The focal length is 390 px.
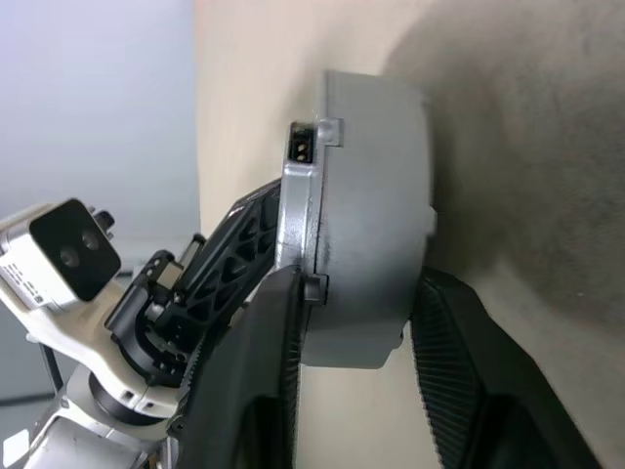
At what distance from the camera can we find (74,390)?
0.186 metres

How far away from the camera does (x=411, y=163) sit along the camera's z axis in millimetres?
87

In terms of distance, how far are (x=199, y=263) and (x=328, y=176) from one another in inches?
3.37

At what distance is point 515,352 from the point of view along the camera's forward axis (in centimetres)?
6.5

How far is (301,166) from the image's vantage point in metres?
0.087

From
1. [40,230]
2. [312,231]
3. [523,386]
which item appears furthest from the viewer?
[40,230]

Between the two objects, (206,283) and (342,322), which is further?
(206,283)

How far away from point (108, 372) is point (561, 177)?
0.179 m

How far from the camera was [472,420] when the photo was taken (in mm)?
62

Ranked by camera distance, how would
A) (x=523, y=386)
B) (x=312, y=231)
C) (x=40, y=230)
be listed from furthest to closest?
(x=40, y=230) > (x=312, y=231) > (x=523, y=386)

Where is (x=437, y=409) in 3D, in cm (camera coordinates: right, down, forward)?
(2.5, 3.4, 7.5)

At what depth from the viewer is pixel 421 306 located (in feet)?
0.276

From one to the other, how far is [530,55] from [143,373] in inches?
7.27

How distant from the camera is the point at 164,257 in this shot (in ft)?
0.583

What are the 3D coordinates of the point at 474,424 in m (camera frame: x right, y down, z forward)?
(0.027, 0.031, 0.062)

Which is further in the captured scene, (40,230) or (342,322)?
(40,230)

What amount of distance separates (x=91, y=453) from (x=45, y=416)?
0.031 m

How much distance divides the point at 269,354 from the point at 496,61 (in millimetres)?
95

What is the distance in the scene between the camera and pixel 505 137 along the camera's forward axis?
0.100 meters

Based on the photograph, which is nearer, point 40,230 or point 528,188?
point 528,188

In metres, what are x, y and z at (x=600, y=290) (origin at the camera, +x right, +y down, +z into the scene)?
(0.060, 0.012, 0.079)

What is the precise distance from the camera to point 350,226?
0.277 feet
